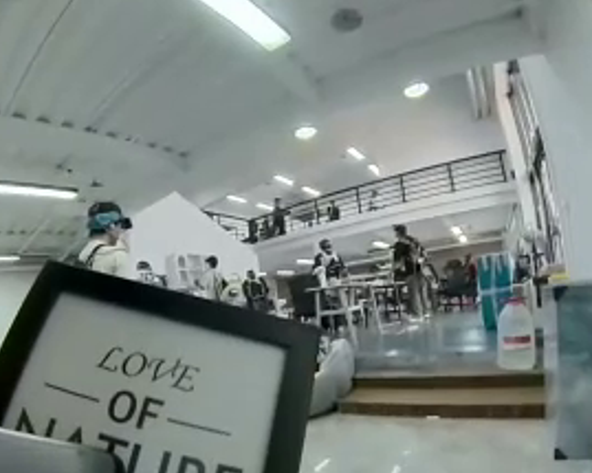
**How far does point x=403, y=364 lie from the point of view of this shot in feet?**
8.6

**How far does point x=513, y=84 lie from the point of view of this shot in feet?**
19.6

**How far does point x=207, y=436 lie from the point of view of this shot in feet?**
0.4

**How far does point x=73, y=157 lie from the point of view of this shot in feet?**
11.6

**How far does point x=436, y=434 lie from the point of view of this shot in feet?**
5.1

**How far does point x=377, y=469 lie from the point of view of this shot in feet?**
4.2

